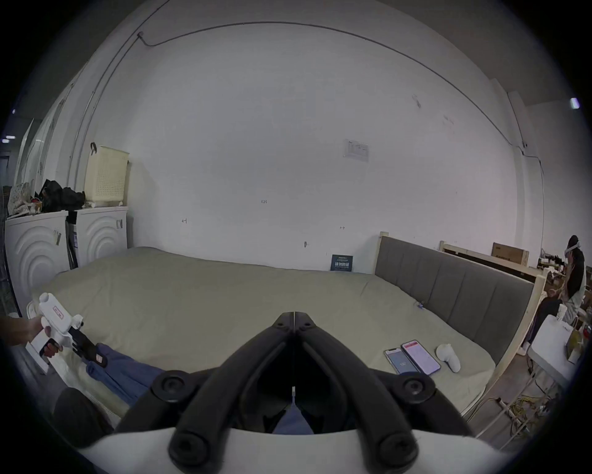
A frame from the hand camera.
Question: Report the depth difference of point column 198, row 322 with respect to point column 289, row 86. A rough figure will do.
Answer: About -62 cm.

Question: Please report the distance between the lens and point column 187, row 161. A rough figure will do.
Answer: About 114 cm.

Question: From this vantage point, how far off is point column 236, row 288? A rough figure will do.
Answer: About 83 cm.

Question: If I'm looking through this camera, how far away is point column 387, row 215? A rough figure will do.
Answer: About 135 cm.

